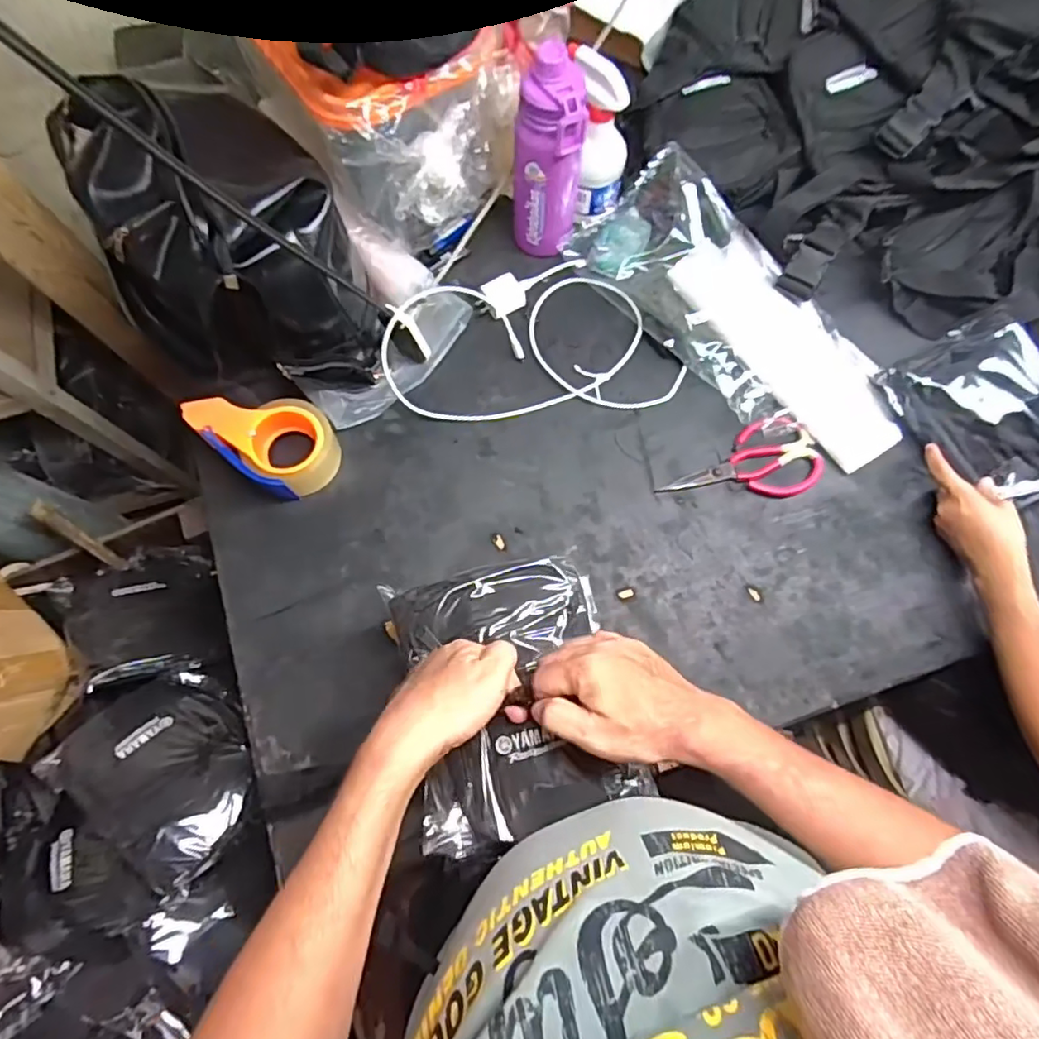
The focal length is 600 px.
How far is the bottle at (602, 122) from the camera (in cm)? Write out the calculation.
Endpoints: (582, 44), (589, 221)
Actual size ≈ 21.2 cm
Size in pixels = √((589 - 582)² + (221 - 44)²) = 177 px
Distance = focal length × actual size / size in pixels = 600 × 21.2 / 177 = 71.9 cm
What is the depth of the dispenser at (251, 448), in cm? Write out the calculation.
Endpoints: (187, 424), (333, 429)
Actual size ≈ 16.5 cm
Size in pixels = √((333 - 187)² + (429 - 424)²) = 146 px
Distance = focal length × actual size / size in pixels = 600 × 16.5 / 146 = 67.8 cm
